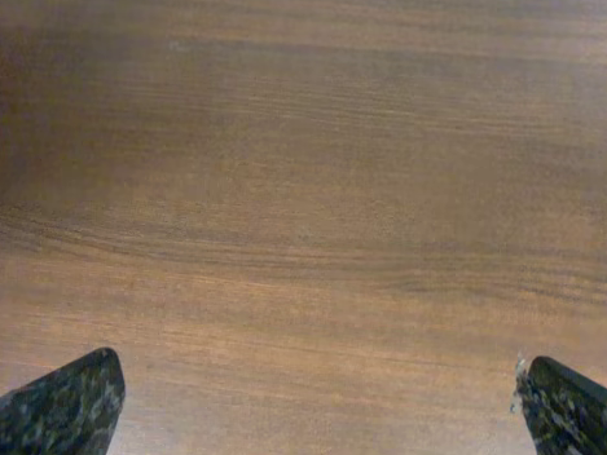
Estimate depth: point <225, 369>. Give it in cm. Depth: 37.0 centimeters.
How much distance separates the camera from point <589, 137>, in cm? About 41.1 centimeters.
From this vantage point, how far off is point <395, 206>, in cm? It's roughly 40.5 centimeters from the lens.
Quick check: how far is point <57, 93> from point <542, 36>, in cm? About 55.4 centimeters, straight-line.
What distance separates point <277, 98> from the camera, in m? Maybe 0.460 meters.
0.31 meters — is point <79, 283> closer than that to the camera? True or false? false
